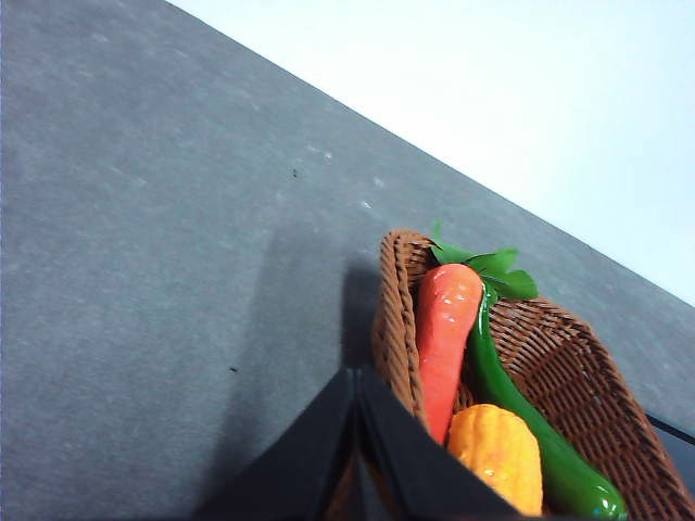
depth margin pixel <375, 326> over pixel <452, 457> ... 24 cm
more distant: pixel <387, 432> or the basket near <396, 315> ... the basket near <396, 315>
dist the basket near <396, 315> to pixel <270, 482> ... 19 cm
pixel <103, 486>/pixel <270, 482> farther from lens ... pixel <103, 486>
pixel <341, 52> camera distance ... 68 cm
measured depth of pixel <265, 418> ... 25 cm
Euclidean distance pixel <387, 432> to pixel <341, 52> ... 67 cm
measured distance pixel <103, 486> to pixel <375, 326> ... 18 cm
